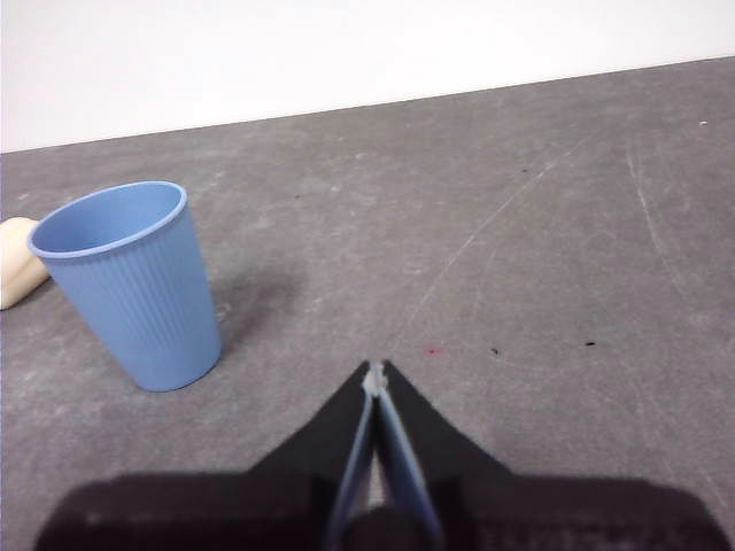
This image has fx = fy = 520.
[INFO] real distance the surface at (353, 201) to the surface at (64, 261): 28.2 cm
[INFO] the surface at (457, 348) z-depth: 30.5 cm
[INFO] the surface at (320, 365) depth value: 31.2 cm
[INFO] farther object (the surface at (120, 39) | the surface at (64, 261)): the surface at (120, 39)
